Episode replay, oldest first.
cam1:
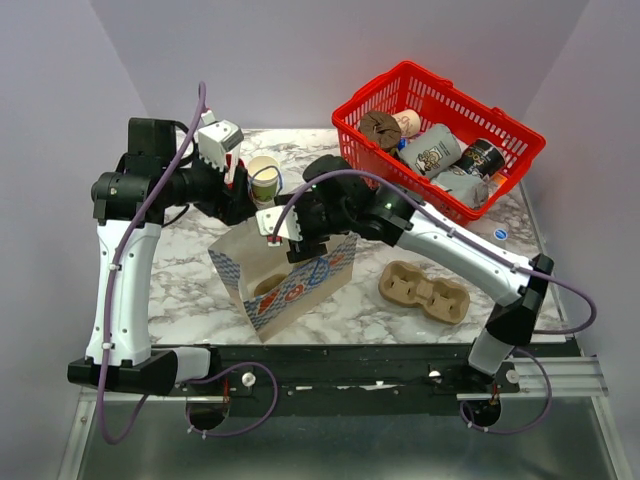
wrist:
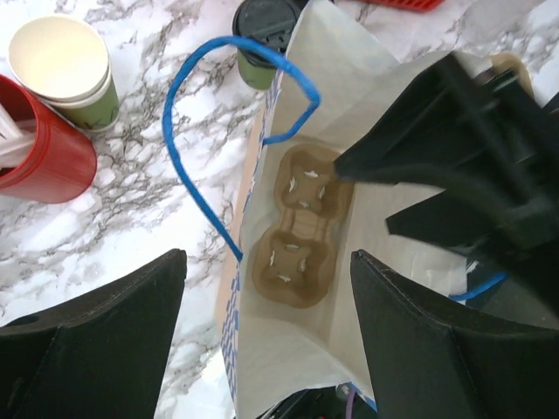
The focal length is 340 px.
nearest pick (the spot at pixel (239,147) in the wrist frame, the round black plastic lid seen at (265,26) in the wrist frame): round black plastic lid seen at (265,26) in the wrist frame
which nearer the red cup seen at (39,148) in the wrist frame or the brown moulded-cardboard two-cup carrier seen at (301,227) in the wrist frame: red cup
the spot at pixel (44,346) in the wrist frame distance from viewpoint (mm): 61
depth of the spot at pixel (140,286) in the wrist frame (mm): 101
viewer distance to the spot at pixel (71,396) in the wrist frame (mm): 70
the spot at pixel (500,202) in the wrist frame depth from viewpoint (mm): 133
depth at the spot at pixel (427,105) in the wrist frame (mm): 177
